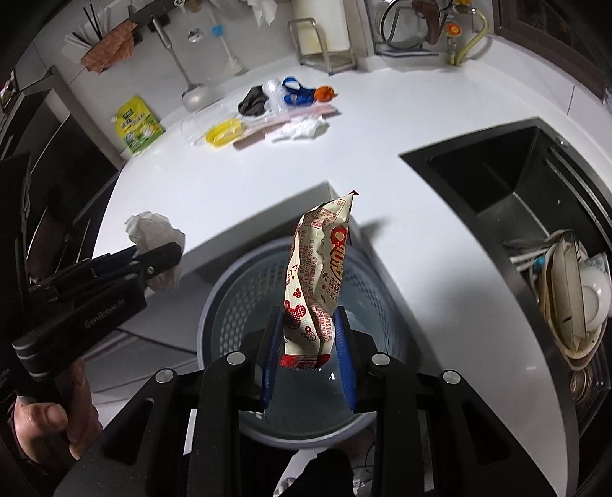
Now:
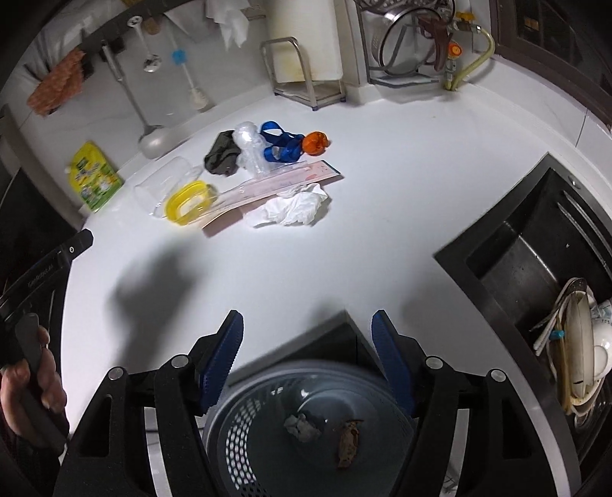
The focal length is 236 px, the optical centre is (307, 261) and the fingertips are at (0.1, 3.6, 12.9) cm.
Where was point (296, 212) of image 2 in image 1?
[302, 129]
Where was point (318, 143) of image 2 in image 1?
[326, 93]
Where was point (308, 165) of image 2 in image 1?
[316, 106]
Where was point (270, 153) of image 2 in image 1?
[289, 99]
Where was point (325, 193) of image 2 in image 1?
[325, 120]
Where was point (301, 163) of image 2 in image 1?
[312, 106]
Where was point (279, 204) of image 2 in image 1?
[292, 127]
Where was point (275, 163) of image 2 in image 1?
[293, 106]
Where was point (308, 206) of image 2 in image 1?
[310, 125]
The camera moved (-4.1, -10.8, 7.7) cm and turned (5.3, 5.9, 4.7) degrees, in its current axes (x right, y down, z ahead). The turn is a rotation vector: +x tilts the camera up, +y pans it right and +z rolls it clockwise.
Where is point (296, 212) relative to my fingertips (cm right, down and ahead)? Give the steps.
In image 1: (302, 129)
Lens distortion: too large to triangulate
Depth by eye ≈ 23.9 cm
Right of the camera = (x - centre x) × depth / focal length = (296 - 307) × 23.9 / 236 = -1.1 cm
Down from the camera = (y - centre y) × depth / focal length = (212 - 261) × 23.9 / 236 = -5.0 cm
From the fingertips = (right, down, depth) - fingertips = (-1.1, -5.0, 23.9) - (0.1, 3.6, 12.9) = (-1.2, -8.6, 11.0) cm
Is that point where the fingertips would close? no
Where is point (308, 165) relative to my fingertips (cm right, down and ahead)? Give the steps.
In image 1: (316, 106)
Lens distortion: too large to triangulate
Depth by eye ≈ 29.1 cm
Right of the camera ≈ 0.1 cm
Down from the camera ≈ -12.6 cm
From the fingertips = (right, down, depth) - fingertips = (0.1, -12.6, 29.1) - (0.1, 3.6, 12.9) = (0.0, -16.2, 16.2) cm
Is that point where the fingertips would close? no
